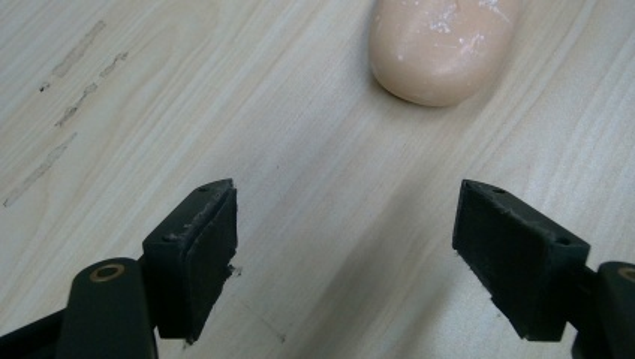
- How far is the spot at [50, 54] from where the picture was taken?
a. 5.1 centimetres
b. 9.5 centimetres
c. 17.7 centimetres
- c
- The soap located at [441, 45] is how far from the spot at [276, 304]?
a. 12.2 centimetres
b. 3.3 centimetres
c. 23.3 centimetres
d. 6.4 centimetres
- a
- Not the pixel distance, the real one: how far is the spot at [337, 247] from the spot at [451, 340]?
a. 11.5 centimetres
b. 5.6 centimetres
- b
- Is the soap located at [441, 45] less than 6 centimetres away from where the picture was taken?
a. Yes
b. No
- b
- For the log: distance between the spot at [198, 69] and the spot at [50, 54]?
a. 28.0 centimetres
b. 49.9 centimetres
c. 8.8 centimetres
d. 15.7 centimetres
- c
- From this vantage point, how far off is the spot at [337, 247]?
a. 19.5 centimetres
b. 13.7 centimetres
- b
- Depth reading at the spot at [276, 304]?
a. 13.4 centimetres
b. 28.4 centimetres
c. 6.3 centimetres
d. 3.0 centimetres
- a
